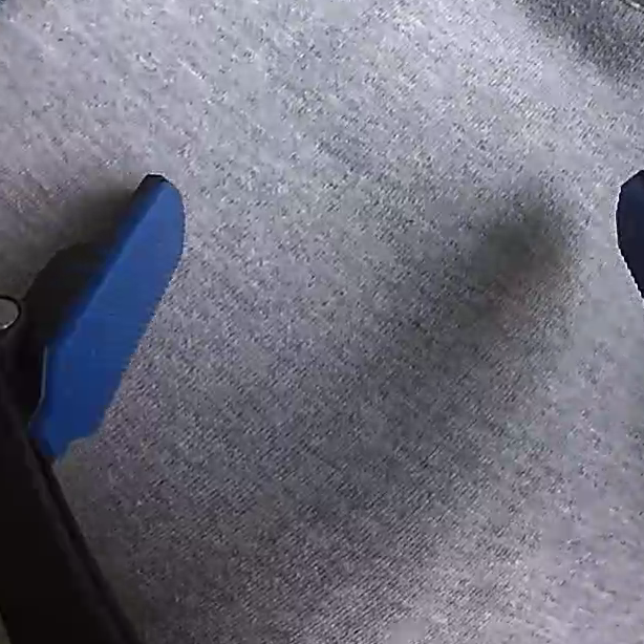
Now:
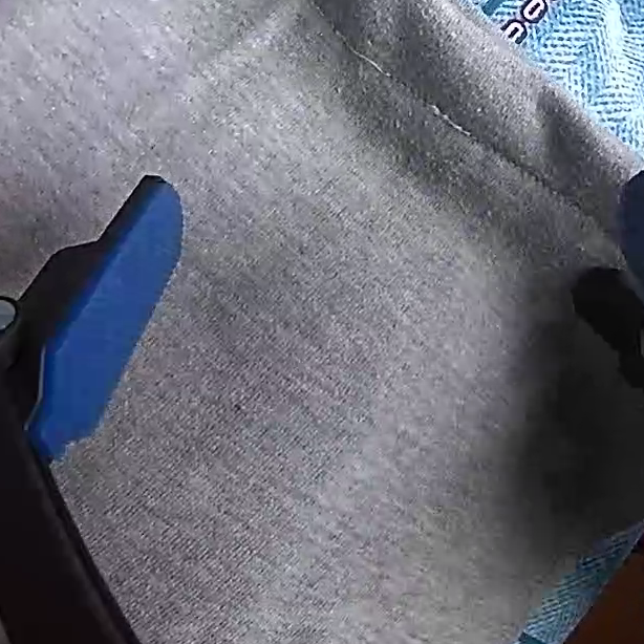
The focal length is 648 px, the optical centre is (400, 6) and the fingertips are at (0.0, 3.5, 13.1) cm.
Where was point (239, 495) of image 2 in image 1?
[418, 428]
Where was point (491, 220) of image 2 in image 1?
out of view
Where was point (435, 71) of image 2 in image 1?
out of view
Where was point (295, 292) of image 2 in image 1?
[477, 190]
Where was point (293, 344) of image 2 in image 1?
[477, 248]
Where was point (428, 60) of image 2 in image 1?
out of view
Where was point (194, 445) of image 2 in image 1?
[367, 371]
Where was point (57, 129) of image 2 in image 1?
[206, 37]
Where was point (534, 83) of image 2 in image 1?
out of view
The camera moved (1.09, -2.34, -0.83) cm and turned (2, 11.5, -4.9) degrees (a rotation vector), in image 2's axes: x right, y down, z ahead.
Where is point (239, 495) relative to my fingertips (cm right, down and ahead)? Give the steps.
In image 1: (418, 428)
Lens distortion: too large to triangulate
Depth ≈ 11.1 cm
Right of the camera ≈ -3.6 cm
Down from the camera ≈ 11.0 cm
From the fingertips = (right, down, depth) - fingertips = (-3.6, 11.0, 11.1) - (0.0, 3.5, 13.1) = (-3.6, 7.5, -2.0) cm
Between the fingers? no
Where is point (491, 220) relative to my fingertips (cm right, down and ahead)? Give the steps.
In image 1: out of view, so can't triangulate
Depth ≈ 16.6 cm
Right of the camera ≈ 2.4 cm
Down from the camera ≈ 5.7 cm
From the fingertips = (right, down, depth) - fingertips = (2.4, 5.7, 16.6) - (0.0, 3.5, 13.1) = (2.4, 2.2, 3.5) cm
Between the fingers? no
